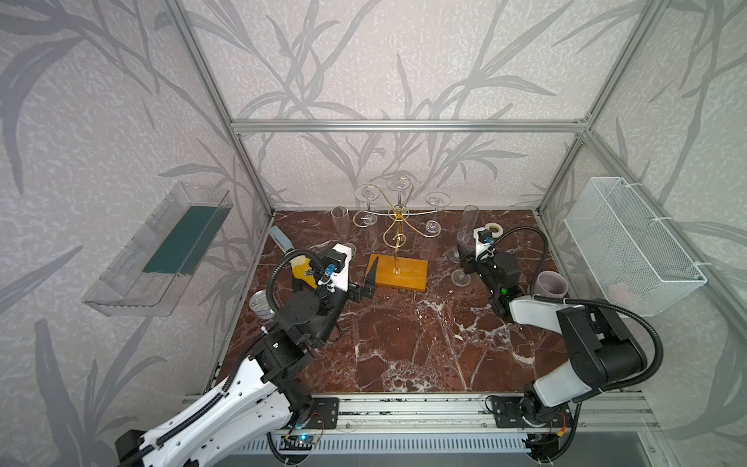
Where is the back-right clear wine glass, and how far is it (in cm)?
(438, 200), 80.2 cm
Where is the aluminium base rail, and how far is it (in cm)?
(388, 413), 76.7 cm
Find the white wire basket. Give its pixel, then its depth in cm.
(651, 271), 61.6 cm
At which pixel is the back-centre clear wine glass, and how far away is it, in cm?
(401, 184), 82.6 cm
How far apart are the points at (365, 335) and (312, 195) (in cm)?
63.7
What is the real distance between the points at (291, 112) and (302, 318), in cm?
75.8
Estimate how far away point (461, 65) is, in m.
0.852
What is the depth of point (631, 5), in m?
0.741
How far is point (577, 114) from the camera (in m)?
0.959
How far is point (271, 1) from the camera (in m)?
0.728
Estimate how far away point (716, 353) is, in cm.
60.5
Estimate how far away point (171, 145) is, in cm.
74.2
